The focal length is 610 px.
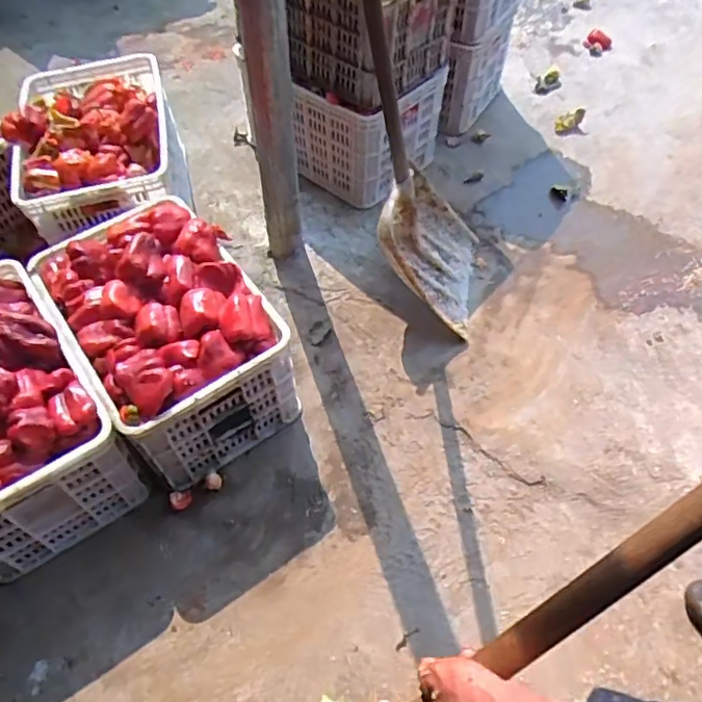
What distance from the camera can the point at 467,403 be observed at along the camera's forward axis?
1.34m

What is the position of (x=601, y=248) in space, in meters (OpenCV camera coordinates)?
(0.641, -0.262, 1.555)

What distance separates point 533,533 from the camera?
1.19 metres

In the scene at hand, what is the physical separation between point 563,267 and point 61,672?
4.524ft

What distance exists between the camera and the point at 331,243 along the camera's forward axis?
1.55 m

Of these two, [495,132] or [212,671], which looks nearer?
[212,671]

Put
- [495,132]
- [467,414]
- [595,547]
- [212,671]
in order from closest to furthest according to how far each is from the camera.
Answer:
1. [212,671]
2. [595,547]
3. [467,414]
4. [495,132]

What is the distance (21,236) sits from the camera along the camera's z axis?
1.49 metres

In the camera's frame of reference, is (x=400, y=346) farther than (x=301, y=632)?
Yes

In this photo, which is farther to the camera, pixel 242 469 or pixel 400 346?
pixel 400 346

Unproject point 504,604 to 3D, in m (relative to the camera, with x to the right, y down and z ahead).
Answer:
(0.287, 0.473, 1.118)

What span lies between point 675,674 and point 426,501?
519 millimetres

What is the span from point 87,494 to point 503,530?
0.79 m

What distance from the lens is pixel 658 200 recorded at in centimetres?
161.2

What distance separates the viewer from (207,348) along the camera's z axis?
1.08 metres

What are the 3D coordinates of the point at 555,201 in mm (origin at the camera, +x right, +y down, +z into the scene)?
(548, -400, 1630)

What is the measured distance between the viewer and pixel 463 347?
141.0 cm

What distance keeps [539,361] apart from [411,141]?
2.192 feet

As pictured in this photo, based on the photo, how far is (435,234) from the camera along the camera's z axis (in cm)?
149.9

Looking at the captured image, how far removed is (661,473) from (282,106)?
42.19 inches

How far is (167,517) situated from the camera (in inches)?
47.38

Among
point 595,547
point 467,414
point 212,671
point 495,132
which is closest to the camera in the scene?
point 212,671

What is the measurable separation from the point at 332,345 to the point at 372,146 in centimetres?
49.0
